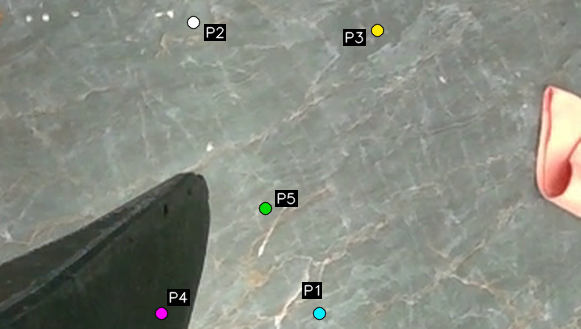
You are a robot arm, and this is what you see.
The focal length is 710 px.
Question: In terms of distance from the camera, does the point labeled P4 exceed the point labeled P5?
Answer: No.

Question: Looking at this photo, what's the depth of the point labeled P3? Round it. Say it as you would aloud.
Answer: Forty-five centimetres.

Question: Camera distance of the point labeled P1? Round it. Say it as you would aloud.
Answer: Forty-three centimetres.

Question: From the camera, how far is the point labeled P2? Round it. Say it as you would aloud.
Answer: Forty centimetres.

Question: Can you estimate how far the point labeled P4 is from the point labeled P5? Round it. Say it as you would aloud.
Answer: Twenty-eight centimetres.

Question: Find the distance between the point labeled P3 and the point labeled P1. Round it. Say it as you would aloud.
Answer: Eighteen centimetres.

